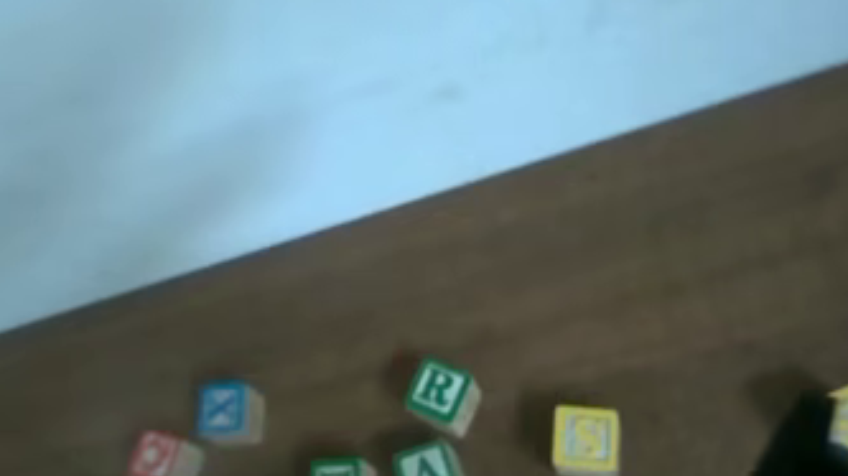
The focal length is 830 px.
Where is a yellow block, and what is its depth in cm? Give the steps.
Pixel: (584, 426)
Edges: (554, 440), (620, 445)
Size in pixels = √((620 - 554)² + (445 - 440)²) = 66 px
Actual size ≈ 3.2 cm
Distance = focal length · actual size / size in pixels = 830 · 3.2 / 66 = 40.2 cm
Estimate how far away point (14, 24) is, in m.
0.391
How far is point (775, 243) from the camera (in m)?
0.463
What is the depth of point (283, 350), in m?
0.540
